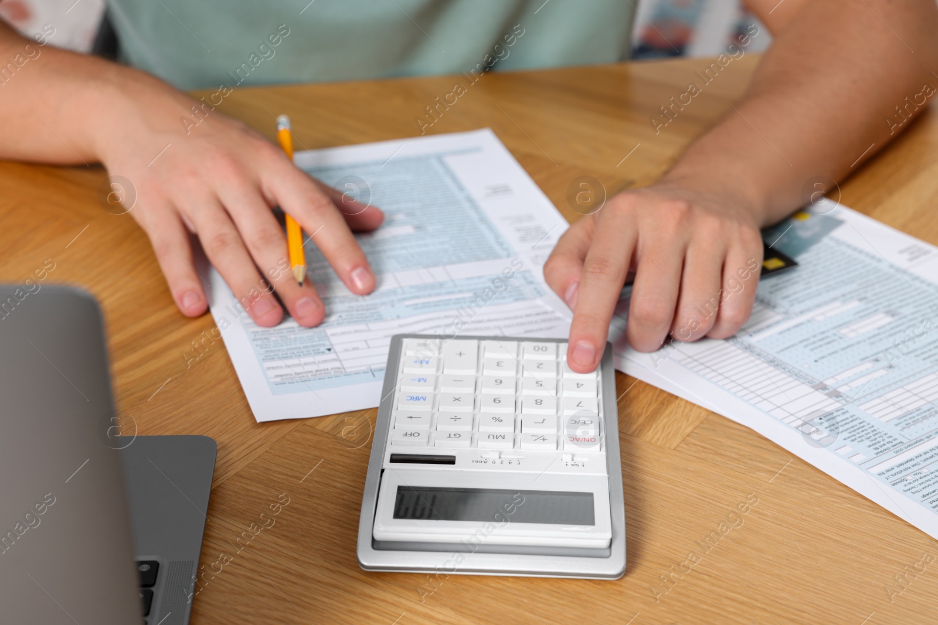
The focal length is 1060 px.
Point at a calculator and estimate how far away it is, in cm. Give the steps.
Pixel: (495, 462)
Opposite edges: (374, 436), (622, 492)
Size in the image = √((622 - 374)² + (492 - 436)²) = 254 px
True size ≈ 13.8 cm
Depth = focal length × true size / size in the image = 1060 × 13.8 / 254 = 57.6 cm
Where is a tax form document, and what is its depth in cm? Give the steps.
Pixel: (415, 264)
Opposite edges: (244, 388), (531, 180)
Size in the image = √((531 - 244)² + (388 - 180)²) = 354 px
True size ≈ 25.0 cm
Depth = focal length × true size / size in the image = 1060 × 25.0 / 354 = 74.9 cm
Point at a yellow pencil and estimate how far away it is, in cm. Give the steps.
Pixel: (292, 222)
Opposite edges: (282, 115), (301, 286)
Size in the image = √((301 - 282)² + (286 - 115)²) = 172 px
True size ≈ 11.8 cm
Depth = focal length × true size / size in the image = 1060 × 11.8 / 172 = 72.7 cm
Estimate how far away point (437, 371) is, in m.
0.626
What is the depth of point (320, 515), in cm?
56.6
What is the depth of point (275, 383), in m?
0.650
